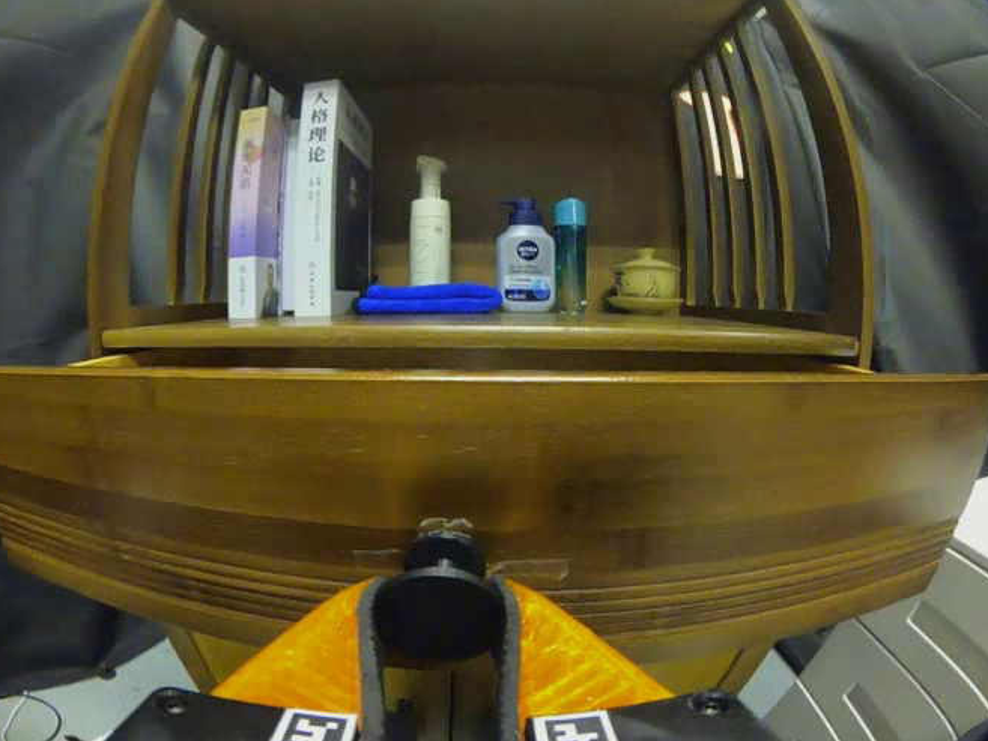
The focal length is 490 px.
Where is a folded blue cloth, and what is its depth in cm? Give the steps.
Position in the image: (427, 304)
Opposite edges: (358, 299), (501, 299)
Span in the image = 501 − 358 = 143 px
True span ≈ 13.7 cm
Distance from the camera = focal length × true span / span in the image = 490 × 13.7 / 143 = 46.9 cm
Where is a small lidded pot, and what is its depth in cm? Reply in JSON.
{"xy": [644, 277], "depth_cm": 50.9}
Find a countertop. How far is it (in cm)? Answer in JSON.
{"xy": [680, 338], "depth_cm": 26.7}
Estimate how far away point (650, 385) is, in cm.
15.2
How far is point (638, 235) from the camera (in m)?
0.587
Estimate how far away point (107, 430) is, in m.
0.163
